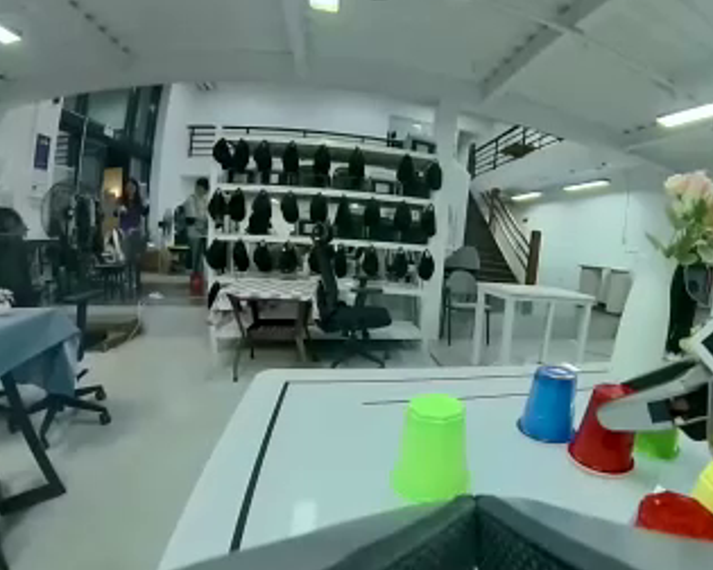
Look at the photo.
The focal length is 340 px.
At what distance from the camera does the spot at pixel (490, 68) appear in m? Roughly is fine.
3.0
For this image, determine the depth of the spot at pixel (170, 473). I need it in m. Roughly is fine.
1.4
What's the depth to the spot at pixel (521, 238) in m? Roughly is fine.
5.0
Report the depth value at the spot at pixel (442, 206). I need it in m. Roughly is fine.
3.3
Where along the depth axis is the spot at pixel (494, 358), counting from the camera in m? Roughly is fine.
3.0
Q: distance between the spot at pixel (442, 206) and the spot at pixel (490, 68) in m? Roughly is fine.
1.5
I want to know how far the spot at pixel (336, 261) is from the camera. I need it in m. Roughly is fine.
3.1
